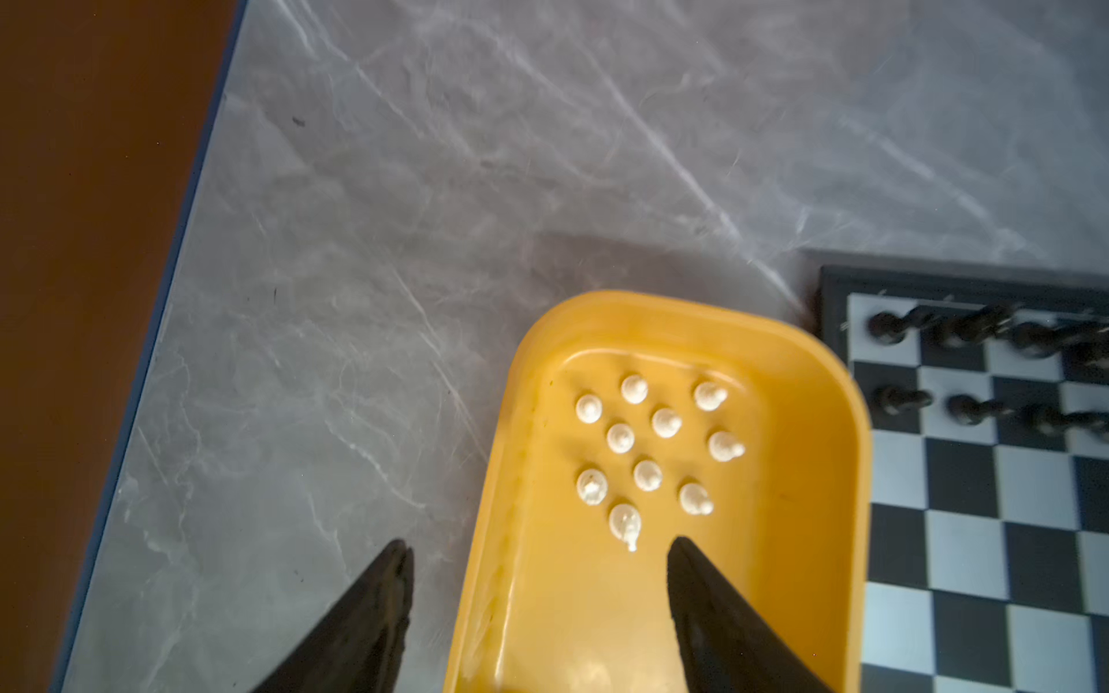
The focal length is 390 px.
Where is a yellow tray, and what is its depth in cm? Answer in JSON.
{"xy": [564, 612], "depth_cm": 22.1}
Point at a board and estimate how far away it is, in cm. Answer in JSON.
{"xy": [987, 571], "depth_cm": 19.6}
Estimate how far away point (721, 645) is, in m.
0.07
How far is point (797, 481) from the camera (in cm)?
20.2
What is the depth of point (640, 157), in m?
0.27
